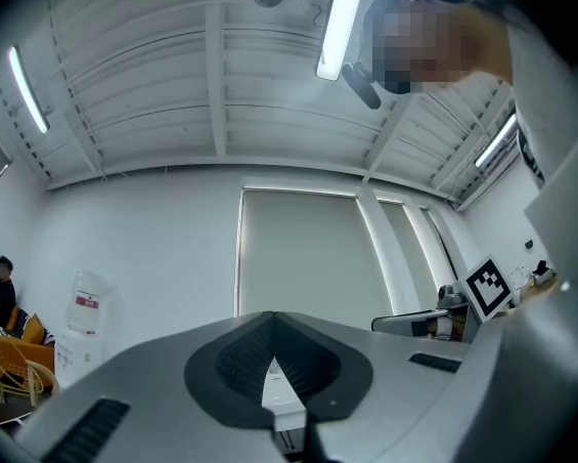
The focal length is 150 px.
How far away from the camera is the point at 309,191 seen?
1.963 metres

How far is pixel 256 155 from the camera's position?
5.434 feet

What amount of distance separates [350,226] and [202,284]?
1.692m

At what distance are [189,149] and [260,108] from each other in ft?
3.189

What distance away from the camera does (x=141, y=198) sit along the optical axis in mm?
1282

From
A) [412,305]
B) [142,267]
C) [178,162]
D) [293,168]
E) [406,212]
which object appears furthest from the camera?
[406,212]

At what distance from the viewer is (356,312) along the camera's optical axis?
4.241 ft

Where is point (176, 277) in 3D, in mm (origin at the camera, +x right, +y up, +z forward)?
(-871, -354, 993)

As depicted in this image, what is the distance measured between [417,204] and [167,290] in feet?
11.639

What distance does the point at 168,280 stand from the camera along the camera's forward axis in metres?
0.963

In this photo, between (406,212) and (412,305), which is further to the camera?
(406,212)

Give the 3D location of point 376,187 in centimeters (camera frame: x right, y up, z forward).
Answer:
(133.5, 65.9, 214.4)

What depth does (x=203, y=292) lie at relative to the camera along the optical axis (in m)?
0.990

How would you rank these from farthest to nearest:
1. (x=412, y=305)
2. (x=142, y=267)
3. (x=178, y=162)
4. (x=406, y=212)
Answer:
(x=406, y=212) → (x=178, y=162) → (x=412, y=305) → (x=142, y=267)

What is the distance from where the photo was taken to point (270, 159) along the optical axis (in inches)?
65.84

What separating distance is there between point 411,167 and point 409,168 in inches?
1.57

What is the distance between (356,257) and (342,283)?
1.202 feet

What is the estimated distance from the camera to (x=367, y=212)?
6.442 ft

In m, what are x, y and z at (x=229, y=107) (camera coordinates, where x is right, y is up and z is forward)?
(-0.583, 1.282, 1.261)

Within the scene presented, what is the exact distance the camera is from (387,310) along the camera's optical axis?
4.448 ft

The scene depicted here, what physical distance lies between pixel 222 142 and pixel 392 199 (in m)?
2.592

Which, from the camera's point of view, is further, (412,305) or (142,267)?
(412,305)

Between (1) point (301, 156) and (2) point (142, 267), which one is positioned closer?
(2) point (142, 267)
